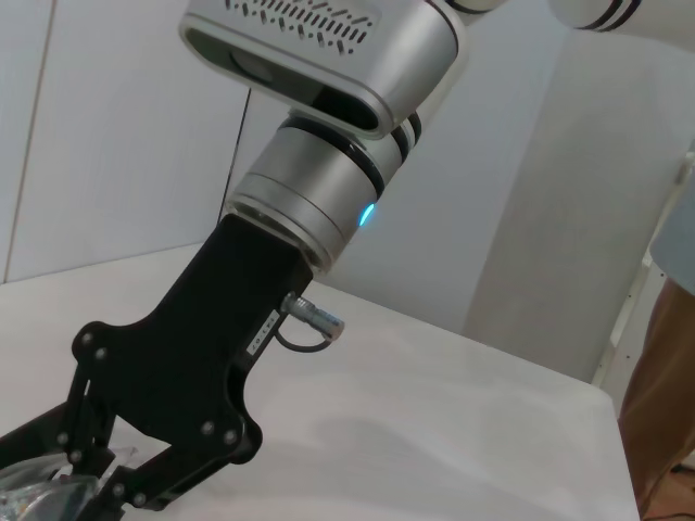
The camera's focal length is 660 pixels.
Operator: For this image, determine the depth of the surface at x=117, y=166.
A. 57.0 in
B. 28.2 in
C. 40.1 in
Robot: B. 28.2 in
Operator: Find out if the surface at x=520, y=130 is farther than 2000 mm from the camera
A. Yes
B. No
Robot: B. No
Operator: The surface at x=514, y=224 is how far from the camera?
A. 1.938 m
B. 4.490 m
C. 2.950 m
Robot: A. 1.938 m
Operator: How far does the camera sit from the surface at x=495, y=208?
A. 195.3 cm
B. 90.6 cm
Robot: B. 90.6 cm
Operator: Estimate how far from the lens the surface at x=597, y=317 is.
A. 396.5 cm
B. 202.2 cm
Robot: B. 202.2 cm
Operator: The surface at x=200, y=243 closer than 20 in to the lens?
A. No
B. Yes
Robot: A. No
